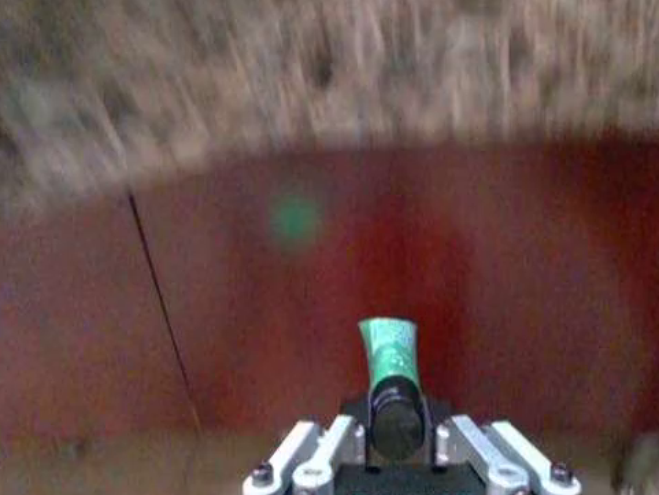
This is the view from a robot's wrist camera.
[request] Quick one: pixel (500,407) nearer the lens than pixel (55,48)?
[reply] No
[request] I'm checking: pixel (655,14) further than 30 in from the camera?
[reply] No
[request] Which one's further back, pixel (463,396) or pixel (125,17)?
[reply] pixel (463,396)
[request] Give the depth of pixel (95,40) relative to the camera. (in inches) Leave out the unit.
[reply] 15.7
